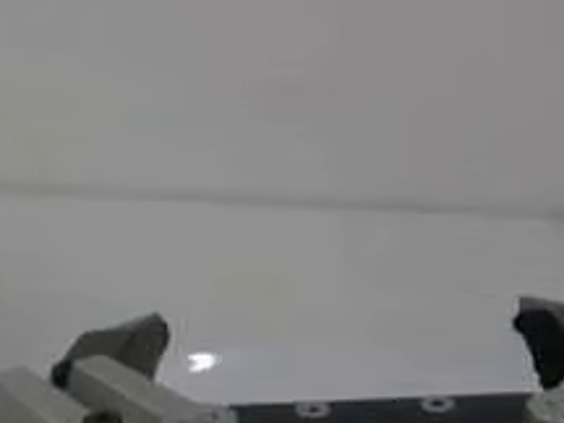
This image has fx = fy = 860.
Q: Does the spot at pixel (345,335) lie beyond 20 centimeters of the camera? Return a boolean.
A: True
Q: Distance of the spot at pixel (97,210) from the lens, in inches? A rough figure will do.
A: It's roughly 24 inches from the lens.
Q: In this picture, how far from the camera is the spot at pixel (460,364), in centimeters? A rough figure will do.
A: Around 43 centimeters.
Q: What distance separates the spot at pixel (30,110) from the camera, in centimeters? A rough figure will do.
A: The spot at pixel (30,110) sits about 62 centimeters away.
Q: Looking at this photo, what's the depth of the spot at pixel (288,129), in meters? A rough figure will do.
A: Around 0.61 meters.
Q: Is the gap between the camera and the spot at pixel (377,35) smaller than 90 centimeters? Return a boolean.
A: True
